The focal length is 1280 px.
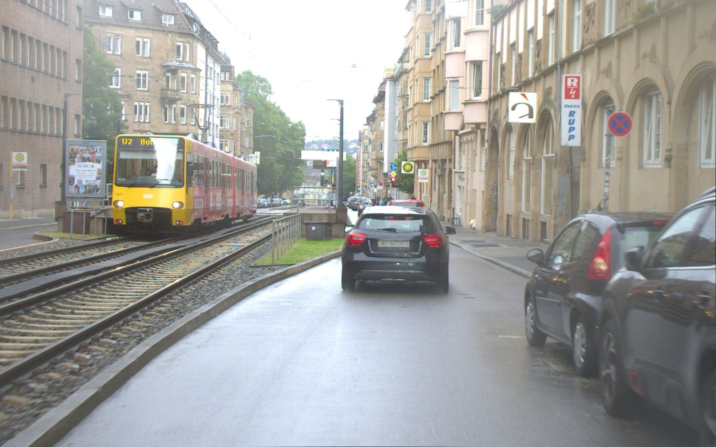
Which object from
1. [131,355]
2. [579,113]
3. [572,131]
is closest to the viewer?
[131,355]

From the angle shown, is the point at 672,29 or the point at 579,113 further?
the point at 579,113

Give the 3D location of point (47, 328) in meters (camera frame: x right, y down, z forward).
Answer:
(-3.69, 1.30, 15.26)

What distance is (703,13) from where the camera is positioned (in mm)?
23803

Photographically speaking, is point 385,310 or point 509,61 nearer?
point 385,310

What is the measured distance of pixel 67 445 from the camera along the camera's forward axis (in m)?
7.80

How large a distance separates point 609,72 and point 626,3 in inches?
72.0

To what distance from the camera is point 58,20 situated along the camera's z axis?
70.9m

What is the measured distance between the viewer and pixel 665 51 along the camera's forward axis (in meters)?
26.7

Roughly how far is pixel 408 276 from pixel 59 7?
183 ft

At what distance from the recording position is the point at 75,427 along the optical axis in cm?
819

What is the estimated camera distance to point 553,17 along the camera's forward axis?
42584 mm

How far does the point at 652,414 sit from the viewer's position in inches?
348

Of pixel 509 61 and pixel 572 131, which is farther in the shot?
pixel 509 61

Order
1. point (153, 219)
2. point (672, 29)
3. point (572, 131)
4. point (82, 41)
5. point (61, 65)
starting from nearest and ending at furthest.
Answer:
point (672, 29), point (572, 131), point (153, 219), point (61, 65), point (82, 41)

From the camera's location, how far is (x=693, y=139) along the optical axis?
24.7 meters

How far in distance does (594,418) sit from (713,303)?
8.21ft

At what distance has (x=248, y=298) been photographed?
18.4 metres

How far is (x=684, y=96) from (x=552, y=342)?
1265 cm

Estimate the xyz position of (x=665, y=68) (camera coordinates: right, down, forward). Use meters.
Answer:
(6.41, -3.10, 26.41)

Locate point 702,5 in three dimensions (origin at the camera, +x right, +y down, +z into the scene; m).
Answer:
(6.48, -3.96, 23.85)

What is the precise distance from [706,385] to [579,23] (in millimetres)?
31075

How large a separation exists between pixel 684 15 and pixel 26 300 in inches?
568
